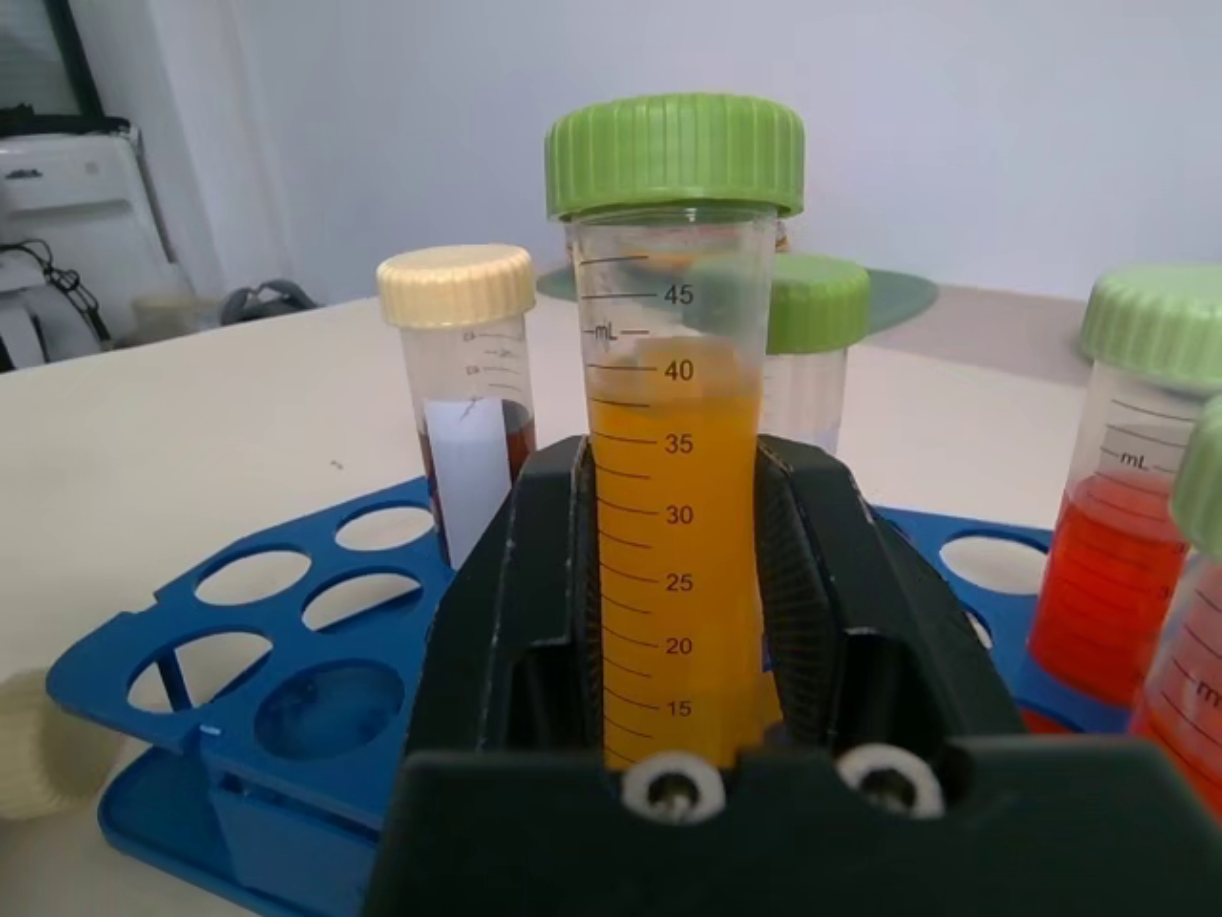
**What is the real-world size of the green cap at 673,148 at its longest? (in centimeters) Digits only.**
3.0

